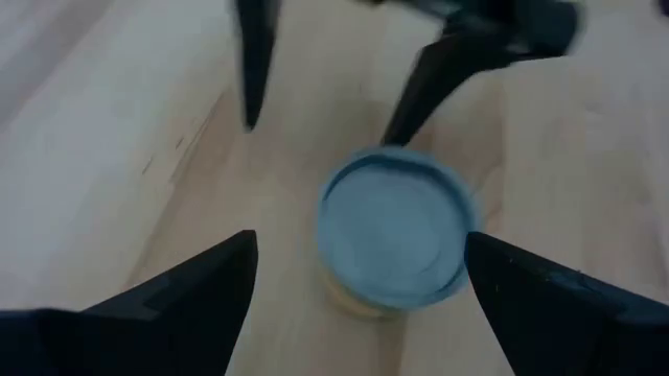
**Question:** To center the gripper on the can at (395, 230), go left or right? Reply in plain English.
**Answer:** With respect to the fingers, the can at (395, 230) is located on the right.

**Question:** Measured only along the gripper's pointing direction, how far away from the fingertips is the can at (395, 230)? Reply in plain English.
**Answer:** The forward offset of the can at (395, 230) from the gripper's fingertips along the gripper's pointing direction is 0.9 inches.

